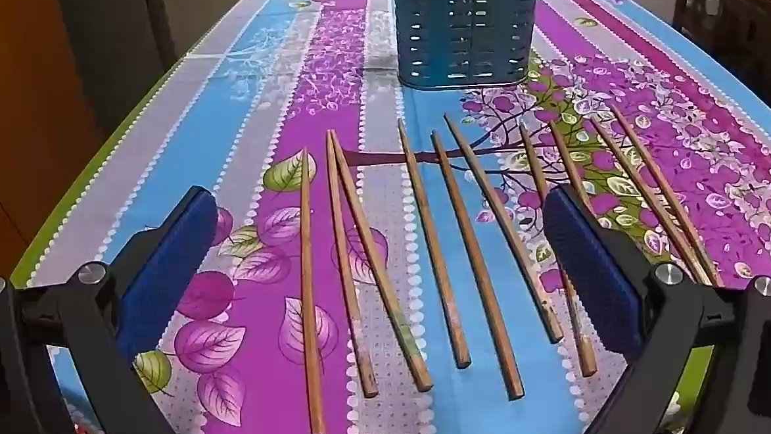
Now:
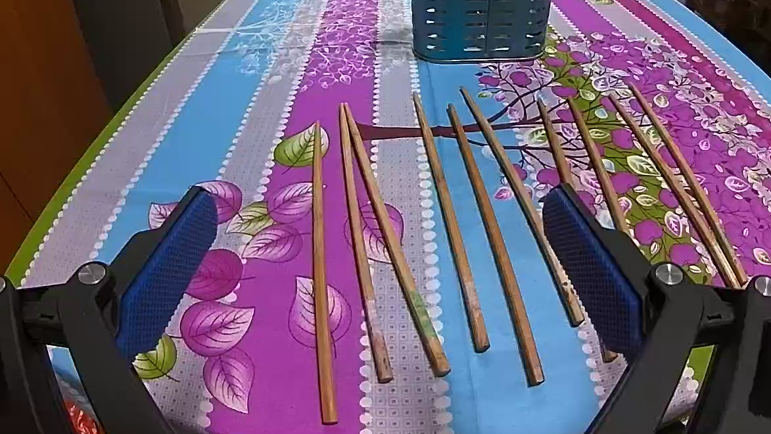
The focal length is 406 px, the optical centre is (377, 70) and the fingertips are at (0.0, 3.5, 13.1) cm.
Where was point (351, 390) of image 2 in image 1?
[339, 405]
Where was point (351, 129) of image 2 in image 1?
[337, 156]
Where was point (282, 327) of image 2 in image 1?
[272, 345]
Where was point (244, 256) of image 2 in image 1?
[235, 278]
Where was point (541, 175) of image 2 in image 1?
[522, 199]
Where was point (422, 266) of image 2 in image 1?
[406, 287]
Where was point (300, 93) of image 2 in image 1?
[288, 119]
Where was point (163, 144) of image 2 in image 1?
[156, 168]
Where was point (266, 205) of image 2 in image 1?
[256, 229]
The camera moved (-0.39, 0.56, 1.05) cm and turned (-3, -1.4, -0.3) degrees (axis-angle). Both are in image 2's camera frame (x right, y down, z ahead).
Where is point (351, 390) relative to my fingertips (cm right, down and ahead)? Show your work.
Match in image 1: (339, 405)
Lens distortion: too large to triangulate
Depth ≈ 14.5 cm
Right of the camera ≈ -1.2 cm
Down from the camera ≈ 14.9 cm
From the fingertips = (right, down, depth) - fingertips = (-1.2, 14.9, 14.5) - (0.0, 3.5, 13.1) = (-1.2, 11.4, 1.4) cm
Between the fingers? no
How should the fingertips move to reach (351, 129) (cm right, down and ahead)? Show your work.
Match in image 1: (337, 156)
Lens distortion: small
With the camera's turn undone = (337, 156) rotated by (3, 1.4, 0.3) degrees = (347, 134)
Shift in y = 134 - 129 = 5 px, too small to triangulate
Depth ≈ 31.7 cm
Right of the camera = (x - centre x) · depth / focal length = (351 - 377) · 31.7 / 406 = -2.0 cm
Down from the camera = (y - centre y) · depth / focal length = (129 - 70) · 31.7 / 406 = 4.6 cm
From the fingertips = (right, down, depth) - fingertips = (-2.0, 4.6, 31.7) - (0.0, 3.5, 13.1) = (-2.0, 1.1, 18.6) cm
Between the fingers? no
